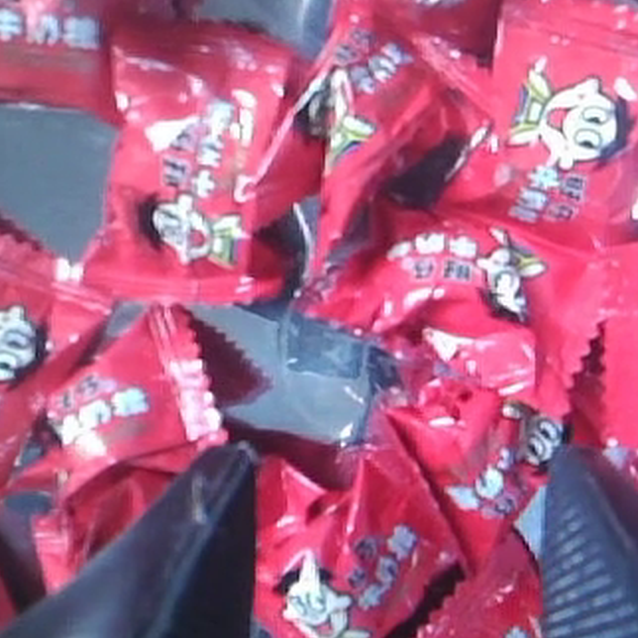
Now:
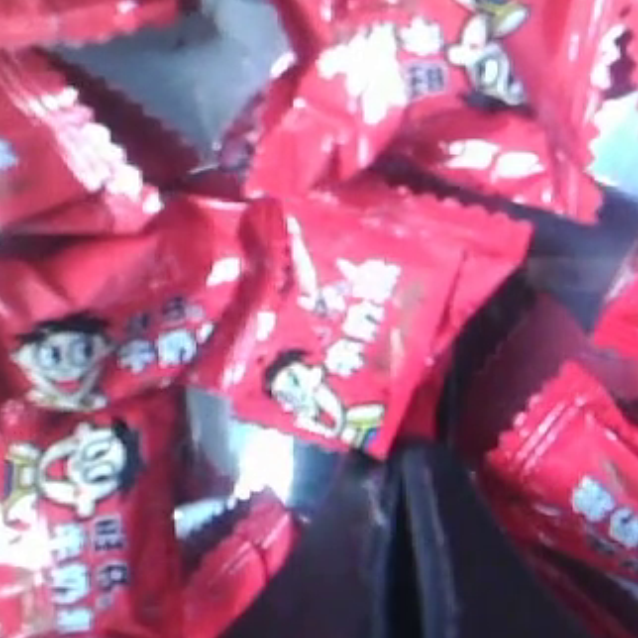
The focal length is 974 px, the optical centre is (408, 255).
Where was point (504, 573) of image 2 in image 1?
on the gripper
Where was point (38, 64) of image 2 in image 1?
[178, 314]
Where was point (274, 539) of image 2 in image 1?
out of view
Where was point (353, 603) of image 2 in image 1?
on the gripper
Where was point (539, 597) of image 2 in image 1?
on the gripper
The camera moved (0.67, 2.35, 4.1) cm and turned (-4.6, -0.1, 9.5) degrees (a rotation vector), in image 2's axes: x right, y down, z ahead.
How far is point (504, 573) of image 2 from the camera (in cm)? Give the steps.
Same point in image 1: it moves with the camera, so can't triangulate
Depth by eye ≈ 8.7 cm
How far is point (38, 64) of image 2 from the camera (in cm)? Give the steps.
Same point in image 1: (178, 314)
Lens distortion: small
With the camera's turn undone = (178, 314) rotated by (4.6, 0.1, -9.5) degrees = (187, 273)
Disparity in y = 273 − 64 = 209 px
Pixels from centre = 273 − 255 = 18 px
Depth = (focal length × move down − pixels from centre × move ahead) / disparity = (974 × 2.35 − 18 × 4.1) / 209 = (2288.9 − 73.8) / 209 = 2215.1 / 209 = 10.6 cm
